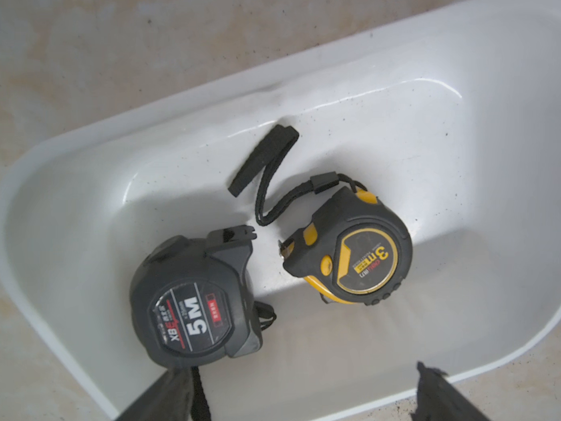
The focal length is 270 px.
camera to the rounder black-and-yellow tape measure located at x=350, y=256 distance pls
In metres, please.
0.140 metres.
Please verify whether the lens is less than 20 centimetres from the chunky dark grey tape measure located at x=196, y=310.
Yes.
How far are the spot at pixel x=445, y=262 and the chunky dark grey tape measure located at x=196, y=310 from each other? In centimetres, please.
16.5 centimetres.
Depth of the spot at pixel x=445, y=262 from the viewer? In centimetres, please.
18.1 centimetres.
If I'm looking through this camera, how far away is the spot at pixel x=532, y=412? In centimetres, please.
25.4 centimetres.
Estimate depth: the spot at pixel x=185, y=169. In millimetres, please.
157 millimetres.
